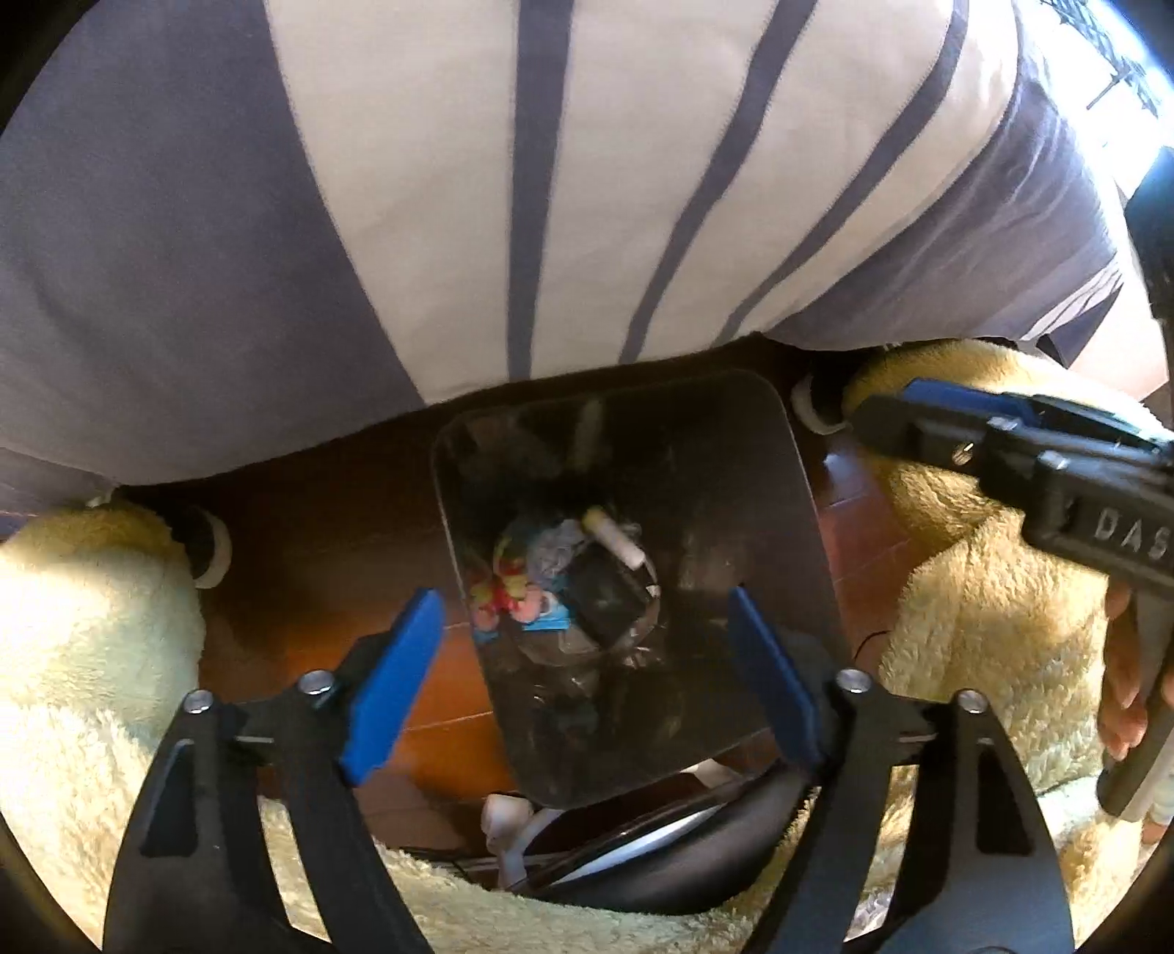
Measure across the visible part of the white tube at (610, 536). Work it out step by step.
Actual size ≈ 6.9 cm
Endpoints: (586, 512), (640, 566)
Size in the image = √((640 - 586)² + (566 - 512)²) = 76 px
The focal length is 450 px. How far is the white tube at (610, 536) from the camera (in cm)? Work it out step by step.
Distance from the camera = focal length × actual size / size in the image = 450 × 6.9 / 76 = 40.9 cm
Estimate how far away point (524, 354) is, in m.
0.19
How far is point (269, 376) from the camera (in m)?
0.13
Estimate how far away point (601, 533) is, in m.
0.39
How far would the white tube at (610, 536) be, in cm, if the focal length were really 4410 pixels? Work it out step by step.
Distance from the camera = focal length × actual size / size in the image = 4410 × 6.9 / 76 = 400.4 cm
